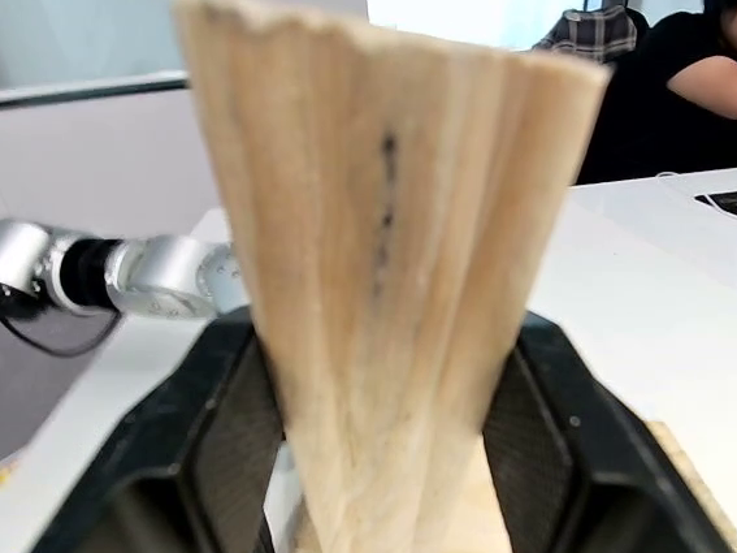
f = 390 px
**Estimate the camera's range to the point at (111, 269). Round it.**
29 cm

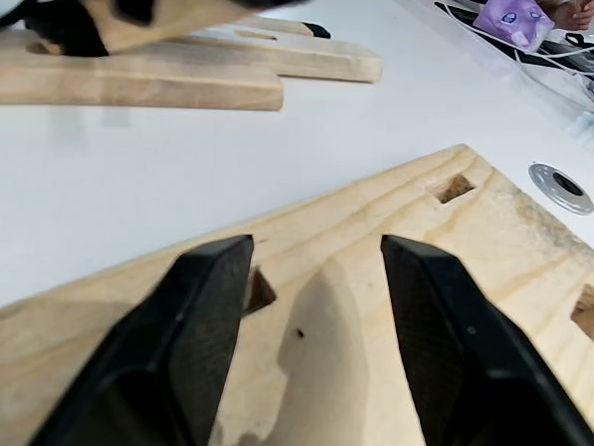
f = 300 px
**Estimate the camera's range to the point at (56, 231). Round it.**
11 cm

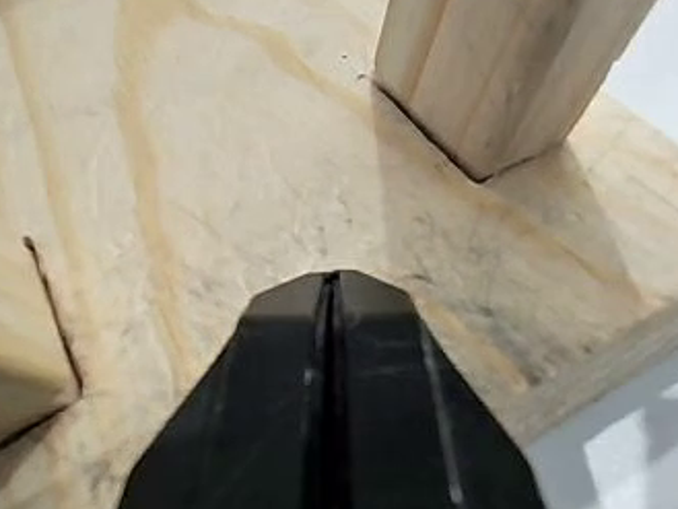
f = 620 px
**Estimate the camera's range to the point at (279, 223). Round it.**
12 cm

